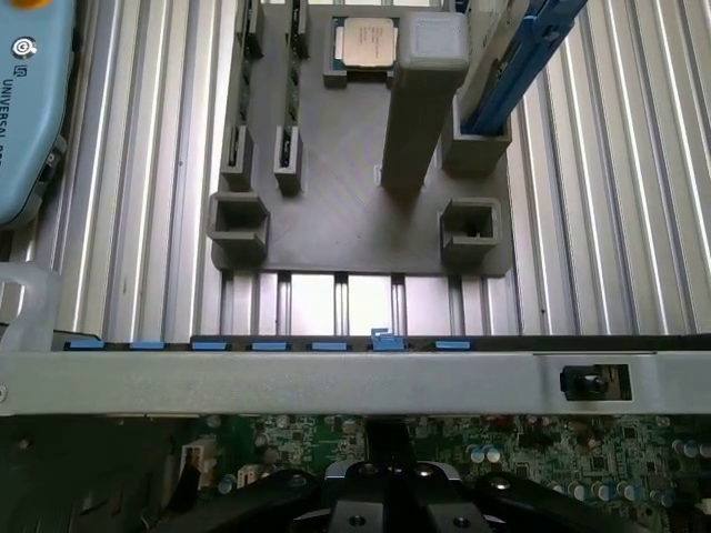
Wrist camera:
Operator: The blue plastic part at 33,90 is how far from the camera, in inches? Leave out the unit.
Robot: 11.6
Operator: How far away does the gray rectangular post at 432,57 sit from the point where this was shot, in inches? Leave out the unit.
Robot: 7.0
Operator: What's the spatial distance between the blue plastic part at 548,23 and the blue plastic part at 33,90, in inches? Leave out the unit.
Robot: 12.7
